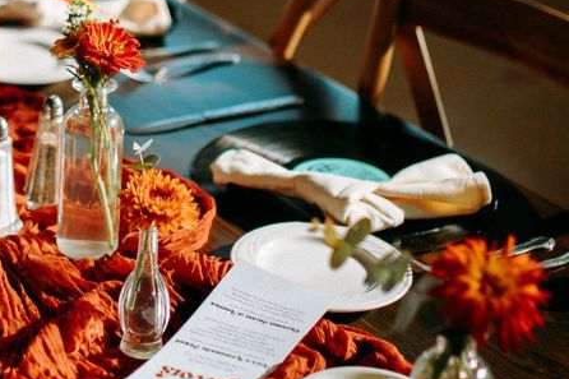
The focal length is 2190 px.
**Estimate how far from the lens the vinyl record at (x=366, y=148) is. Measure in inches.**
82.4 in from the camera.

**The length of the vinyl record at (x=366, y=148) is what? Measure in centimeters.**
Around 31.3 cm long.

